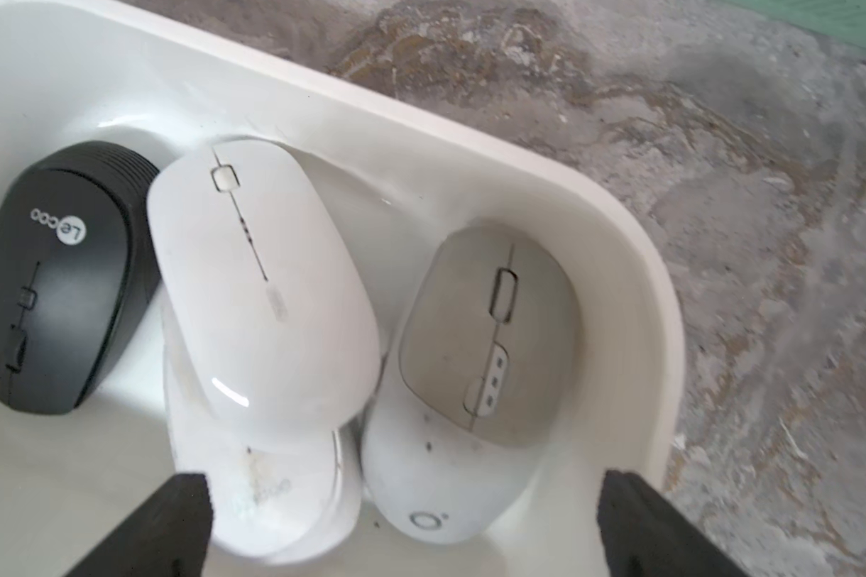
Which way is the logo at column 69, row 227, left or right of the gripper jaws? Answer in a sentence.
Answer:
I'm going with left.
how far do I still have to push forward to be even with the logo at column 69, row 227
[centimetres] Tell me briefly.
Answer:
8.8 centimeters ahead.
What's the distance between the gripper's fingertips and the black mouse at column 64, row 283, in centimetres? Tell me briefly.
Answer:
Approximately 14.6 centimeters.
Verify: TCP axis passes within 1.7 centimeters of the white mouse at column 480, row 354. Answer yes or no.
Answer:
no
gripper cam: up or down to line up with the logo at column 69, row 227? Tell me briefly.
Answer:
Up, as the camera sees it.
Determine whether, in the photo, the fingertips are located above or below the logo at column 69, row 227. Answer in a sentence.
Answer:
The fingertips appear below the logo at column 69, row 227 in the photo.
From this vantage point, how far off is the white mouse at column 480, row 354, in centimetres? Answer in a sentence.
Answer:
I'd say 16.0 centimeters.
